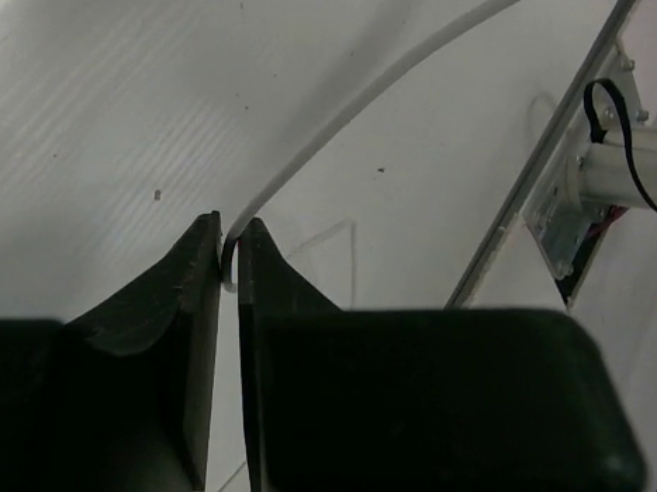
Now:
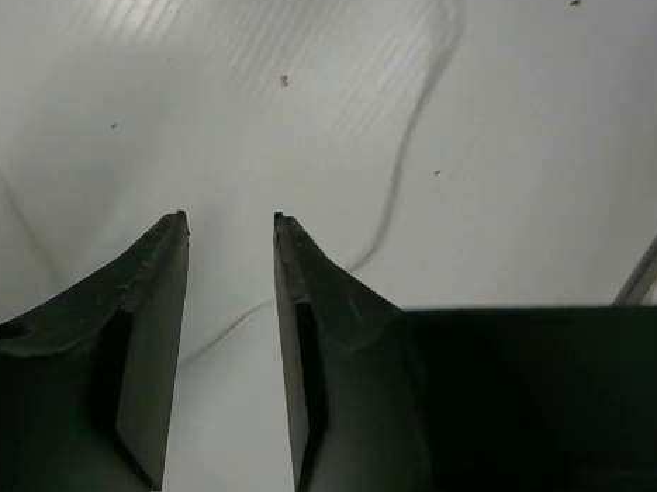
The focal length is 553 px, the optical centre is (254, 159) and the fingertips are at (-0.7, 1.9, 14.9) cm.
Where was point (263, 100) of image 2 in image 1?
[137, 211]
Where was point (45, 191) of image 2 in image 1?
out of view
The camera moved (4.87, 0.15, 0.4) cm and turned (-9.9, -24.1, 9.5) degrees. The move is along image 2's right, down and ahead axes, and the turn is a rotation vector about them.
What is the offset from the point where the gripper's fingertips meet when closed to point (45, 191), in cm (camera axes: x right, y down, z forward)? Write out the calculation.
In image 1: out of view, so can't triangulate
Depth ≈ 21.0 cm
Right of the camera = (x - centre x) · depth / focal length = (45 - 254) · 21.0 / 553 = -7.9 cm
Down from the camera = (y - centre y) · depth / focal length = (191 - 159) · 21.0 / 553 = 1.2 cm
Offset = (right, down, depth) - fingertips = (-7.9, 1.2, 21.0) - (-0.7, 1.9, 14.9) = (-7.2, -0.7, 6.1) cm
Is that point where the fingertips would close? no
